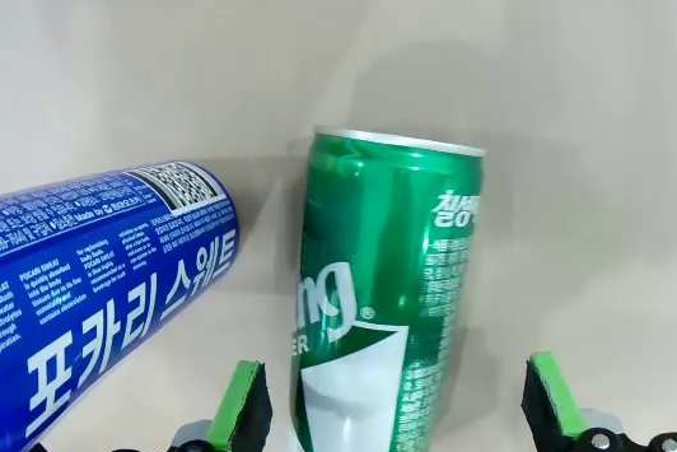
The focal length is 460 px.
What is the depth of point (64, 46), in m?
0.153
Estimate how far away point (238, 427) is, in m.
0.104
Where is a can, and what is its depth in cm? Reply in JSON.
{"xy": [391, 200], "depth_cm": 11.1}
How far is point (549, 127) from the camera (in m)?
0.157
